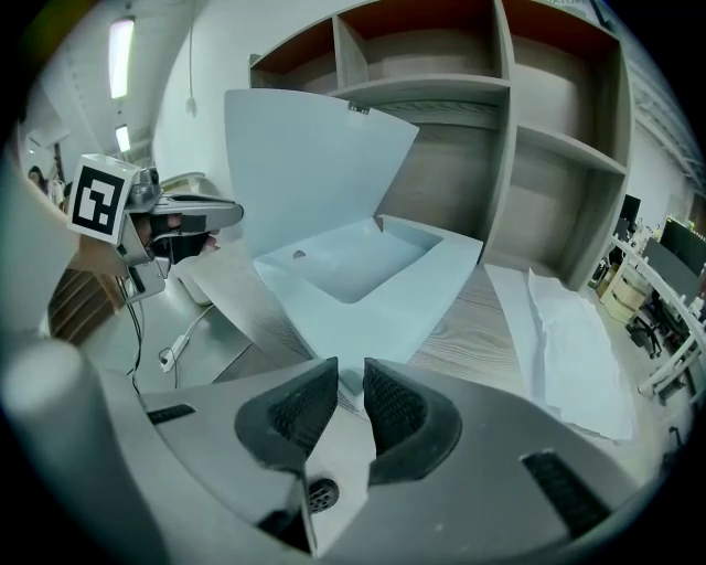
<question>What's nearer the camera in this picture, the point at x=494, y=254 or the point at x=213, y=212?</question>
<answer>point at x=213, y=212</answer>
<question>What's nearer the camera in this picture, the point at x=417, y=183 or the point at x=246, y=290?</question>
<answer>point at x=246, y=290</answer>
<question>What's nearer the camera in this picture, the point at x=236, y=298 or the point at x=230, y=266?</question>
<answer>point at x=236, y=298</answer>
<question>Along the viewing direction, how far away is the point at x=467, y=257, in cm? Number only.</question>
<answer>21.2</answer>
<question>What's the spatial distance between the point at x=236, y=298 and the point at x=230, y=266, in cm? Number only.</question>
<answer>14.8</answer>
